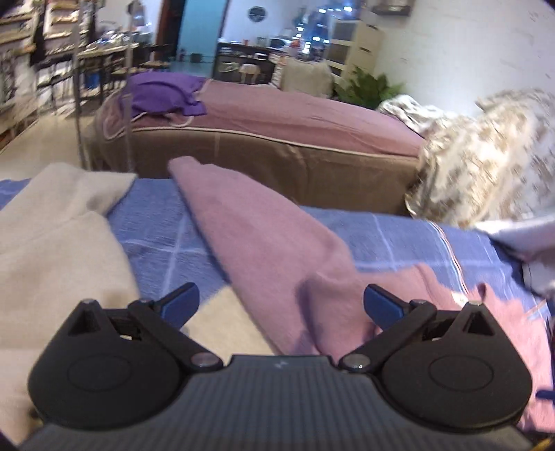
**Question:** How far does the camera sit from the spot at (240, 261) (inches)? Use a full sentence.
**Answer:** The z-distance from the camera to the spot at (240, 261) is 11.1in.

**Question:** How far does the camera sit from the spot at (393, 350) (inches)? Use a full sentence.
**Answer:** The z-distance from the camera to the spot at (393, 350) is 2.5in.

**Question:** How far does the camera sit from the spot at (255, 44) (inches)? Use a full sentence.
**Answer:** The z-distance from the camera to the spot at (255, 44) is 153.0in.

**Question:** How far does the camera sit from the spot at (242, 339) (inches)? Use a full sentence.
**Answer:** The z-distance from the camera to the spot at (242, 339) is 9.1in.

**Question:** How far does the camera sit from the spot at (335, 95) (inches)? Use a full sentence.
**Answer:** The z-distance from the camera to the spot at (335, 95) is 80.2in.

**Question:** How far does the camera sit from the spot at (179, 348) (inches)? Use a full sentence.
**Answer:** The z-distance from the camera to the spot at (179, 348) is 2.5in.

